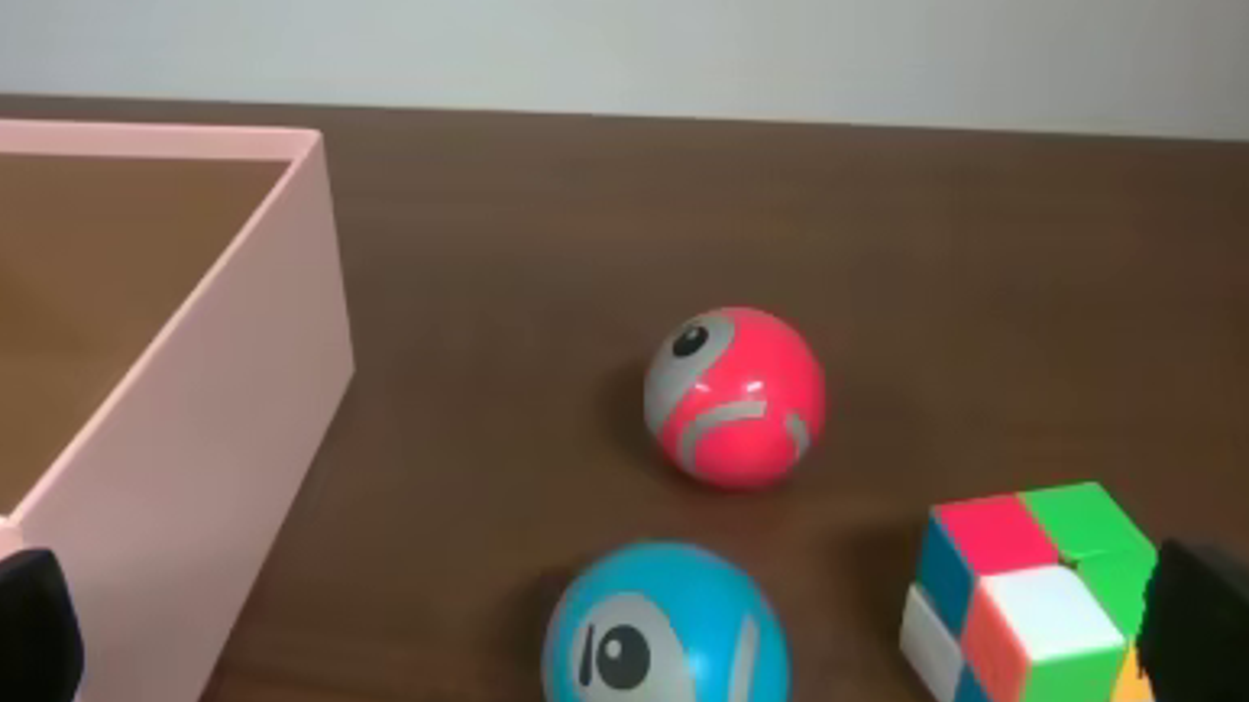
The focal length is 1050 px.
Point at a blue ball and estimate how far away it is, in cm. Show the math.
Pixel: (668, 645)
Edge pixels: (545, 672), (787, 672)
Size in the image = 787 - 545 = 242 px
Real size ~ 5.7 cm
Distance = focal length * real size / size in the image = 1050 * 5.7 / 242 = 24.7 cm
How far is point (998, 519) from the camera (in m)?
0.274
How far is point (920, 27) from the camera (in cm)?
60.0
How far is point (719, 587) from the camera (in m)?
0.245
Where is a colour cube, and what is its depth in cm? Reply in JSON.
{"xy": [1033, 567], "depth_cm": 25.9}
